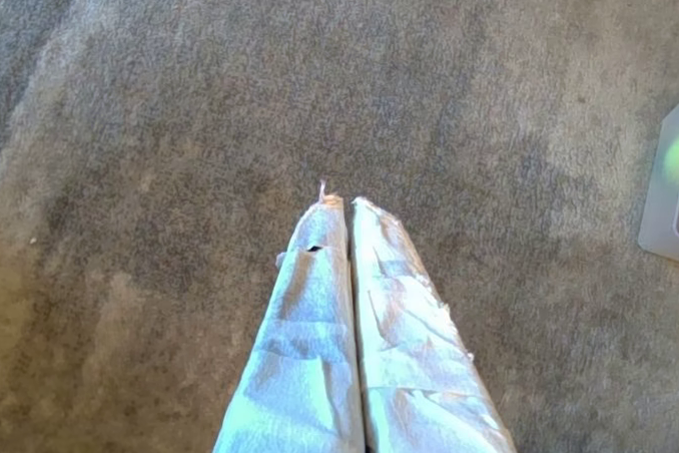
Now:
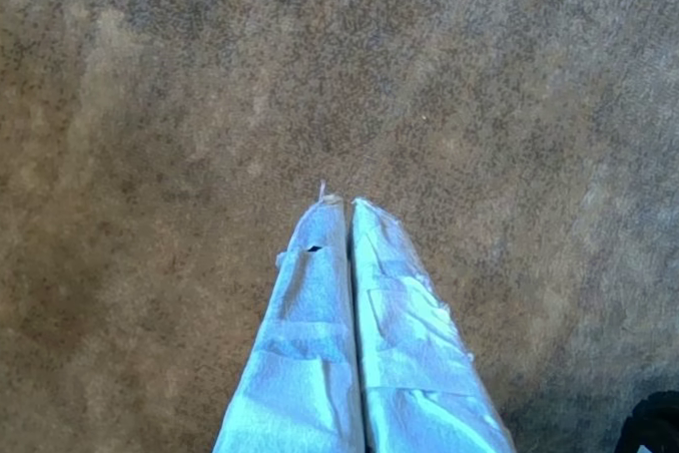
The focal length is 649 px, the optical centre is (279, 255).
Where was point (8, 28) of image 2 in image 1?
[41, 290]
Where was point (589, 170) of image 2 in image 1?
[502, 375]
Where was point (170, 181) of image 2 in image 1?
[165, 404]
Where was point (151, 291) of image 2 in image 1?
out of view
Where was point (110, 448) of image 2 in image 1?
out of view
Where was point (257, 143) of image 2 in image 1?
[236, 369]
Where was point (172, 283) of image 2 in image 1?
out of view
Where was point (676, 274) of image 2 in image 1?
out of view
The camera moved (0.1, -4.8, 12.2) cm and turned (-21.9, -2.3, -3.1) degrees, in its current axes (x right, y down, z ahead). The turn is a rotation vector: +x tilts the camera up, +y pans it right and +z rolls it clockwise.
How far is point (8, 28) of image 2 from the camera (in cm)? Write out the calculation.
Match in image 1: (41, 290)
Lens distortion: small
With the camera's turn undone = (41, 290) rotated by (21.9, 2.3, 3.1) degrees = (63, 22)
Parallax in x = 63 − 8 = 55 px
Pixels from centre = 63 − 279 = -216 px
Depth = (focal length × move right − pixels from centre × move ahead) / parallax = (649 × 0.1 − (-216) × 12.2) / 55 = (64.9 − (-2635.2)) / 55 = 2700.1 / 55 = 49.1 cm
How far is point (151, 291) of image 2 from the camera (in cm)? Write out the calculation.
Match in image 1: out of view, so can't triangulate
Depth by eye ≈ 52.9 cm
